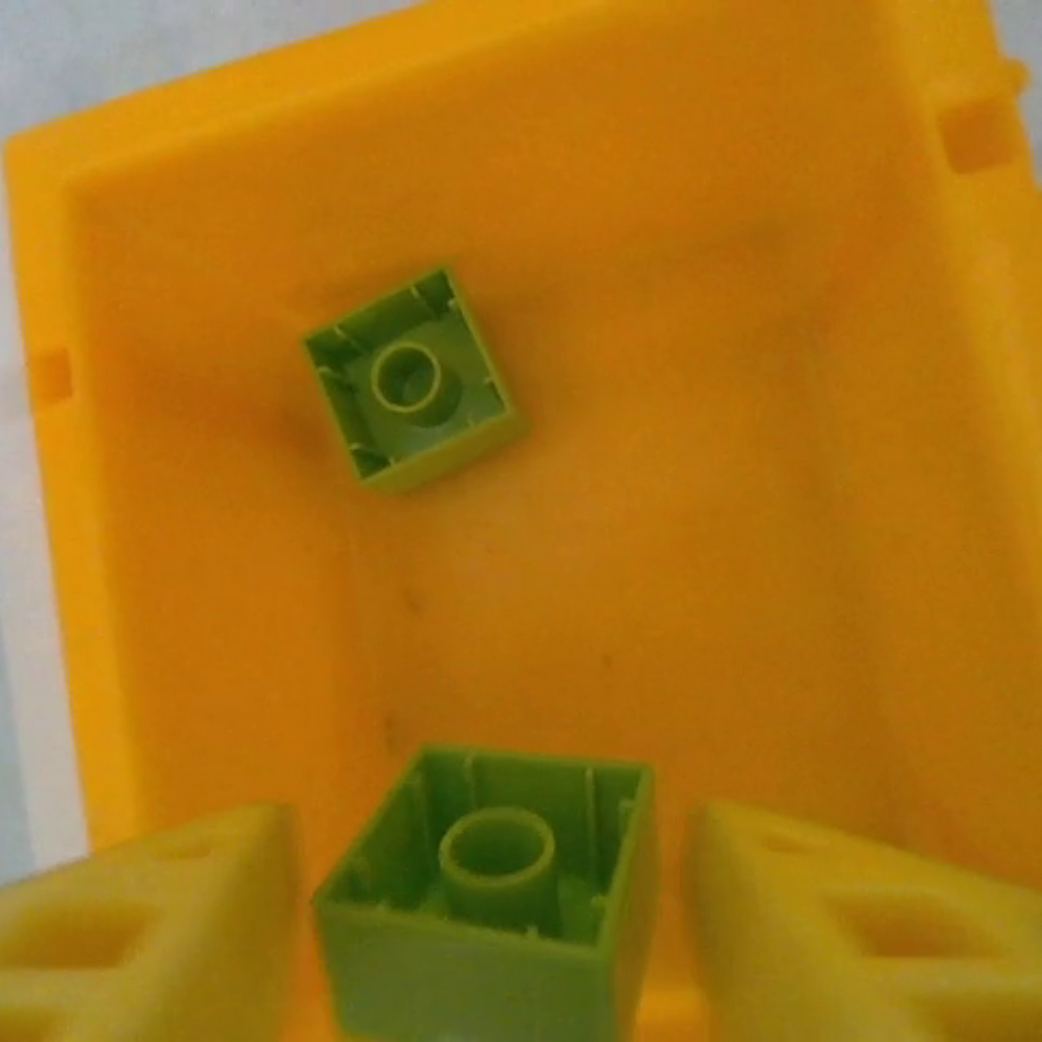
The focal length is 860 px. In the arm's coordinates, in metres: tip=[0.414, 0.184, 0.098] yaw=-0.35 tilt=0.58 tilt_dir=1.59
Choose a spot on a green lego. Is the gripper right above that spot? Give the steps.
Green lego: pixel (491, 869)
Going straight down, the gripper lands at: (511, 818)
Error right in the image ≈ -0.003 m
Error up in the image ≈ -0.007 m
Image right, in the arm's axes = (cos(yaw), sin(yaw)) = (cos(-0.35), sin(-0.35)) = (0.939, -0.343)
Image up, in the arm's axes = (-sin(yaw), cos(yaw)) = (0.343, 0.939)
Move = error right × image right + error up × image up = -0.003 × (0.939, -0.343) + (-0.007) × (0.343, 0.939) = (-0.005, -0.006) m
New position = tip + move = (0.414, 0.184) + (-0.005, -0.006) = (0.409, 0.178) m
Distance to move = √((-0.005)² + (-0.006)²) = 0.008 m
Lined up (within 0.02 m)? 0.008 < 0.02, so yes
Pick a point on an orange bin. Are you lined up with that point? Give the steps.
Orange bin: pixel (769, 435)
Going straight down, the gripper lands at: (511, 818)
Error right in the image ≈ 0.038 m
Error up in the image ≈ 0.055 m
Image right, in the arm's axes = (cos(yaw), sin(yaw)) = (cos(-0.35), sin(-0.35)) = (0.939, -0.343)
Image up, in the arm's axes = (-sin(yaw), cos(yaw)) = (0.343, 0.939)
Move = error right × image right + error up × image up = 0.038 × (0.939, -0.343) + 0.055 × (0.343, 0.939) = (0.055, 0.039) m
New position = tip + move = (0.414, 0.184) + (0.055, 0.039) = (0.469, 0.223) m
Distance to move = √(0.055² + 0.039²) = 0.067 m
Lined up (within 0.02 m)? 0.067 ≥ 0.02, so no
